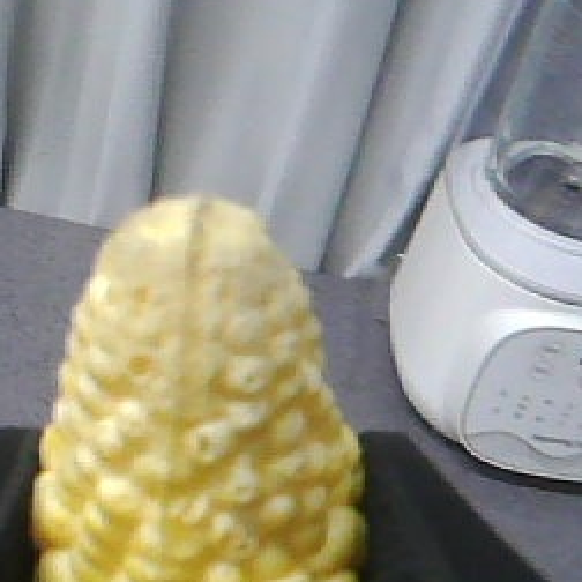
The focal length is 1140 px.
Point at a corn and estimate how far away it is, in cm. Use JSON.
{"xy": [199, 479], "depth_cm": 9.8}
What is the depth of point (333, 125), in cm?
88.1
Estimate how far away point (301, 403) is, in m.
0.103
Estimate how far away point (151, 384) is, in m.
0.099
